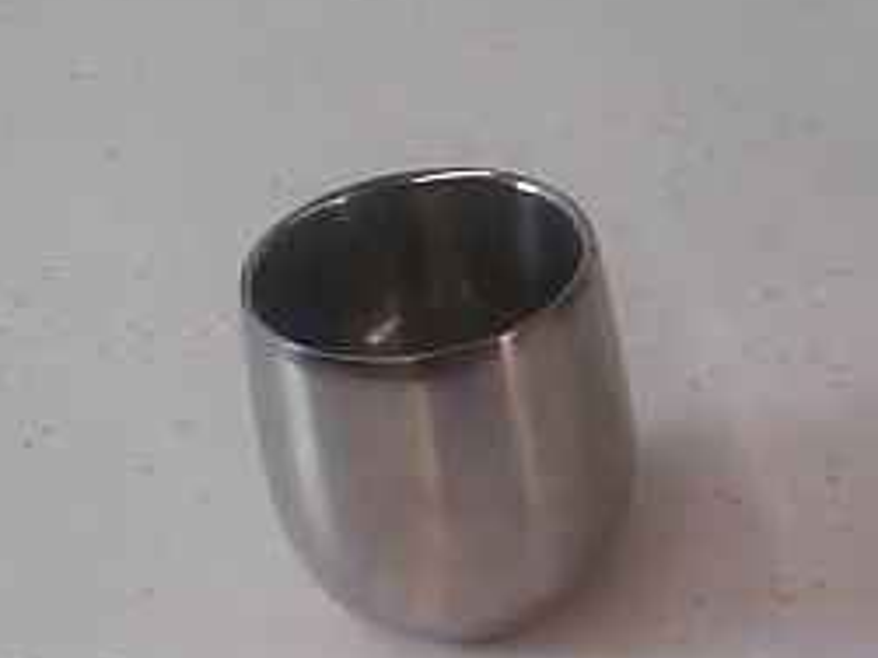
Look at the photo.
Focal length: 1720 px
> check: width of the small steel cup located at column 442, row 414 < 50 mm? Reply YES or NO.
NO
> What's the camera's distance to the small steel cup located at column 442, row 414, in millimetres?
307
